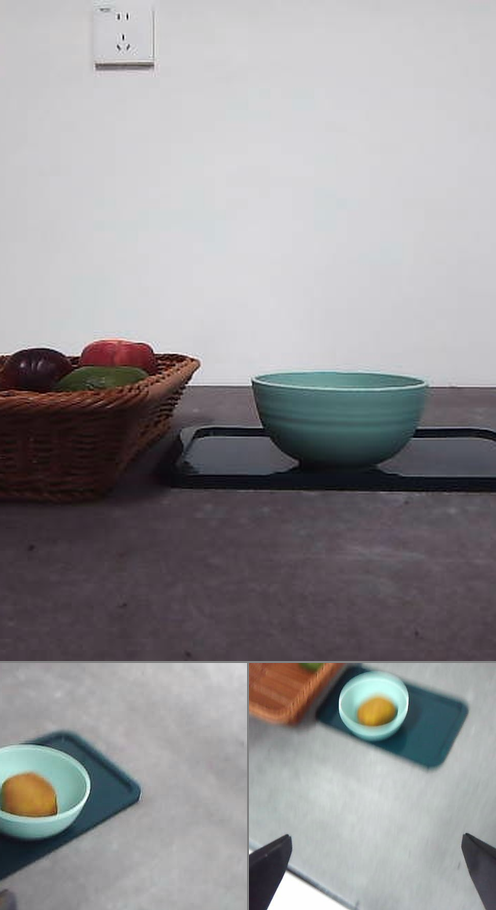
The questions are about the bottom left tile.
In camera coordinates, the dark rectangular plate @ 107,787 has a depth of 62.0 cm.
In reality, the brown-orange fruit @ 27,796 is 5.6 cm wide.
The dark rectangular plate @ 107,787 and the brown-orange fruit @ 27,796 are 13.2 cm apart.
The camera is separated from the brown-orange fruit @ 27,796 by 50.4 cm.
